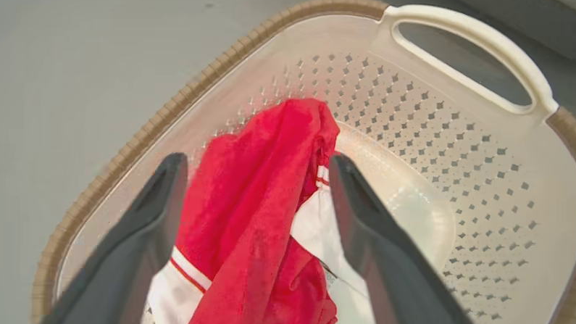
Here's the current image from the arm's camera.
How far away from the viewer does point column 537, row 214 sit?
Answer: It's 0.237 m away.
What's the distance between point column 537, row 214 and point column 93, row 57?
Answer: roughly 0.456 m
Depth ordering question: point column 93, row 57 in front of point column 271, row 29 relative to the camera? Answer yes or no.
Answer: no
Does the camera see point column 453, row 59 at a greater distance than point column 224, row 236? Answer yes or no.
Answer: yes
